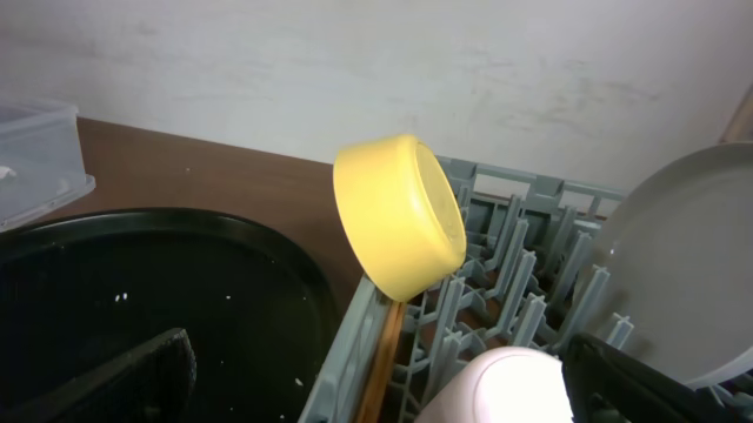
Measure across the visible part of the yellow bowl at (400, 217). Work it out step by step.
Real size ~ 9.3 cm
Opposite edges: (369, 142), (430, 286)
Apparent size = sqrt((430 - 369)**2 + (286 - 142)**2) = 156 px
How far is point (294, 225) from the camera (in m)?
0.473
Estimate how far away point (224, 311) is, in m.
0.328
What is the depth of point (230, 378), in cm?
27.2
